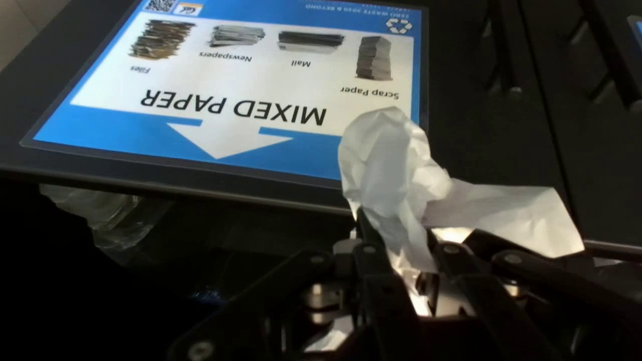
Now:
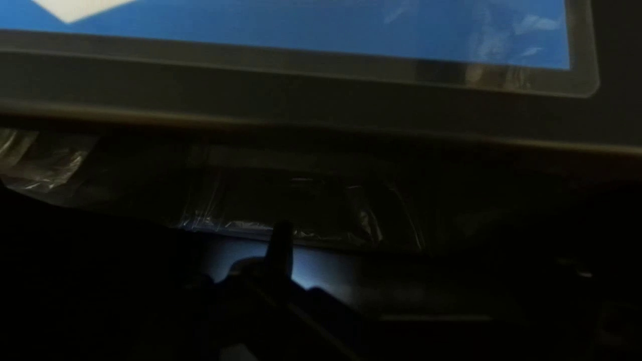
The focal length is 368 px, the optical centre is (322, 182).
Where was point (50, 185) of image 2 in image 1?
[124, 246]
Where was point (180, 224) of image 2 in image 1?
[193, 296]
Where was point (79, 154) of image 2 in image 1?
[148, 227]
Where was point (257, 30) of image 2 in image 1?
[294, 166]
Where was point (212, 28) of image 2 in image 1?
[276, 164]
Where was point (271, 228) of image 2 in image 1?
hidden
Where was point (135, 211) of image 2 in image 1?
[163, 279]
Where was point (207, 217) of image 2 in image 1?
[216, 291]
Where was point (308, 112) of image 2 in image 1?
[313, 199]
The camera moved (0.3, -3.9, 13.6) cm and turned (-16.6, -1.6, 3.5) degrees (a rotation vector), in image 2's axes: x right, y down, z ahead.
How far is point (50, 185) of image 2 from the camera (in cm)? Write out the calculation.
In image 1: (124, 246)
Lens distortion: small
Corrected for the turn = (124, 246) rotated by (16.6, 1.6, -3.5) degrees = (140, 150)
Parallax in x = 140 − 50 = 90 px
Pixels from centre = 140 − 322 = -182 px
Depth = (focal length × move right − pixels from centre × move ahead) / parallax = (368 × 0.3 − (-182) × 13.6) / 90 = (110.4 − (-2475.2)) / 90 = 2585.6 / 90 = 28.7 cm
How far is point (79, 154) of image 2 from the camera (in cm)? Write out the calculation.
In image 1: (148, 227)
Lens distortion: small
Corrected for the turn = (148, 227) rotated by (16.6, 1.6, -3.5) degrees = (160, 130)
Parallax in x = 160 − 79 = 81 px
Pixels from centre = 160 − 322 = -162 px
Depth = (focal length × move right − pixels from centre × move ahead) / parallax = (368 × 0.3 − (-162) × 13.6) / 81 = (110.4 − (-2203.2)) / 81 = 2313.6 / 81 = 28.6 cm
